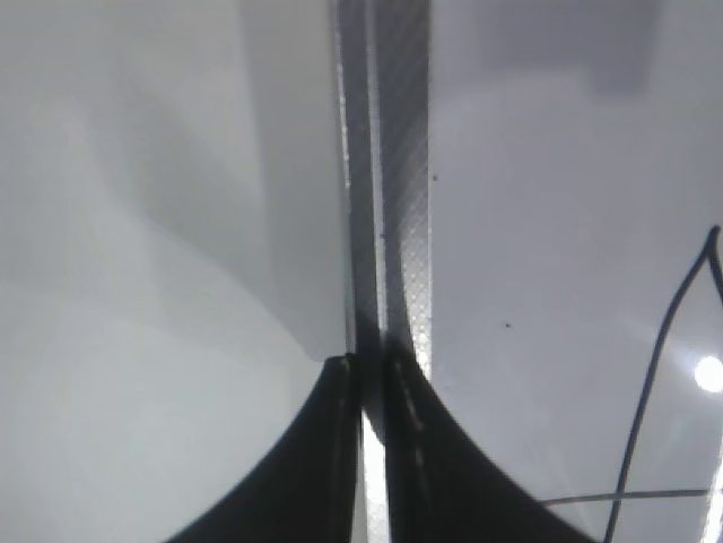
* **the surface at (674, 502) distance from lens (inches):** 7.0
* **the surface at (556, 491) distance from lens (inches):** 6.7
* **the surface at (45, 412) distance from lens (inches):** 5.6
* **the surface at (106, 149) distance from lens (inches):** 4.8
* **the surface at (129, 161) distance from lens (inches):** 4.9
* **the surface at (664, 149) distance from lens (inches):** 5.1
